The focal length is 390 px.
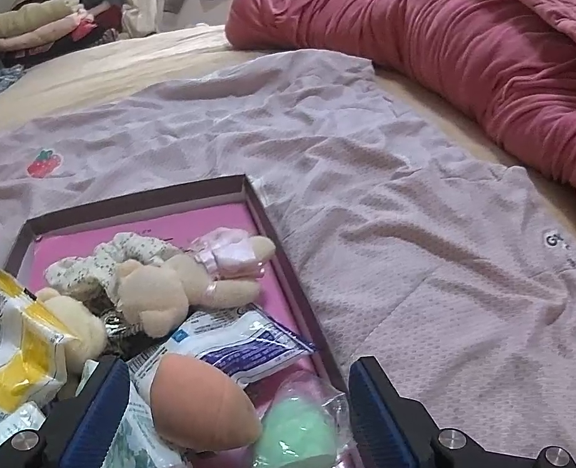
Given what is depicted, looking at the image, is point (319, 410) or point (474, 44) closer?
point (319, 410)

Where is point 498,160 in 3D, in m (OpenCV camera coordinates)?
(0.297, -0.106, 0.478)

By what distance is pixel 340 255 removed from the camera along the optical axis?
309 mm

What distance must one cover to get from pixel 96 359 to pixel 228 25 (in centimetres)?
111.9

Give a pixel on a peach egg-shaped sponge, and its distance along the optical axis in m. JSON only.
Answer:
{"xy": [202, 404], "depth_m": 0.145}

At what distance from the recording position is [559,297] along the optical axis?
252 mm

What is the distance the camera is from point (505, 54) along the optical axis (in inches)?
17.06

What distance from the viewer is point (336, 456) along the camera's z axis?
0.150 m

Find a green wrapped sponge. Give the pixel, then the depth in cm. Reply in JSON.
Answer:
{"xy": [296, 448], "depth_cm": 14.9}

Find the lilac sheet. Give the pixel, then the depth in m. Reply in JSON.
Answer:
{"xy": [436, 270], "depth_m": 0.286}

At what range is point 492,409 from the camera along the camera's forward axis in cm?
19.3

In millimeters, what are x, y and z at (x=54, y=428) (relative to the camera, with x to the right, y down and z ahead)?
(-54, 45, 70)

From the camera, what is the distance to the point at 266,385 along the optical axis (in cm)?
20.2

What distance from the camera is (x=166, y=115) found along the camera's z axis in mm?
582

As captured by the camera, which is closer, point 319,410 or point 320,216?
point 319,410

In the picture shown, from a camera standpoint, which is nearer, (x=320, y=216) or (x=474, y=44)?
(x=320, y=216)

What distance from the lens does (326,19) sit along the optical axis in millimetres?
857

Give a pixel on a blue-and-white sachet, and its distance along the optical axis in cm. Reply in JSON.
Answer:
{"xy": [242, 342], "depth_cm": 20.9}

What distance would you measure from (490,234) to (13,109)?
1092mm

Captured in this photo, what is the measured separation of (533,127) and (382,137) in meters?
0.199

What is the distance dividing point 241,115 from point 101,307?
1.258 feet
